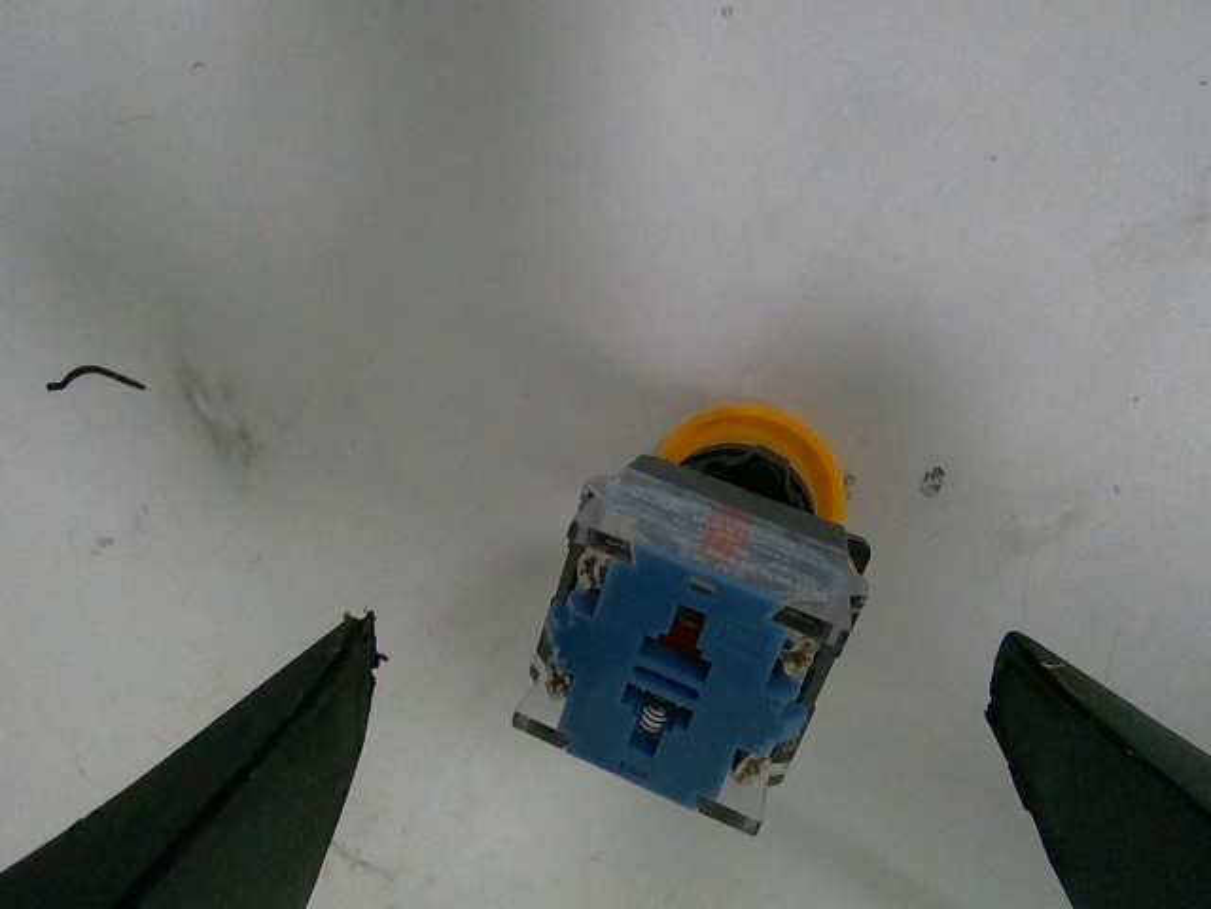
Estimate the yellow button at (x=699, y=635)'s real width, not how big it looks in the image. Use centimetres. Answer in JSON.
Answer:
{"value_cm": 3.5}
